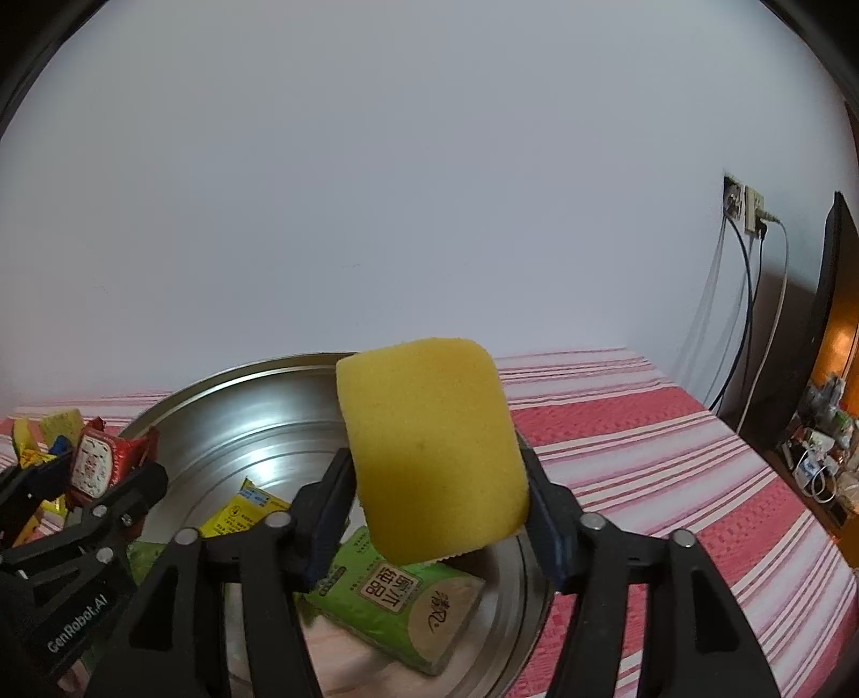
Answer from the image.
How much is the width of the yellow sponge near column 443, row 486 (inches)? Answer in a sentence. The real-world width of the yellow sponge near column 443, row 486 is close to 1.9 inches.
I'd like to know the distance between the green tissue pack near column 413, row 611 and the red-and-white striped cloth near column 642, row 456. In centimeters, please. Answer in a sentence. The estimated distance from the red-and-white striped cloth near column 642, row 456 to the green tissue pack near column 413, row 611 is 22.5 centimeters.
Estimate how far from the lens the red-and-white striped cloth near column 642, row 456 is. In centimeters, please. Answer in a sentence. The distance between the lens and the red-and-white striped cloth near column 642, row 456 is 23.3 centimeters.
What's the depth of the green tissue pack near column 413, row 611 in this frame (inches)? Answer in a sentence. From the lens, the green tissue pack near column 413, row 611 is about 4.3 inches away.
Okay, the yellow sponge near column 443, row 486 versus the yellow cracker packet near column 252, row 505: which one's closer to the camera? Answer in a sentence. The nearer to the camera, of the yellow sponge near column 443, row 486 and the yellow cracker packet near column 252, row 505, is the yellow sponge.
